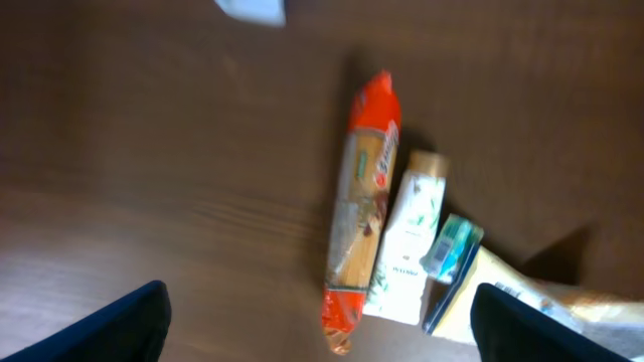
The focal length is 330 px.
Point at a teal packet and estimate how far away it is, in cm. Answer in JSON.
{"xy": [461, 234], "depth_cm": 37.2}
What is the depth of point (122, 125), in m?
0.449
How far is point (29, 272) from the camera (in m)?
0.448
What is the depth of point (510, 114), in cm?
42.2
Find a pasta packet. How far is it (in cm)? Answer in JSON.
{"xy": [374, 125], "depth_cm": 36.5}
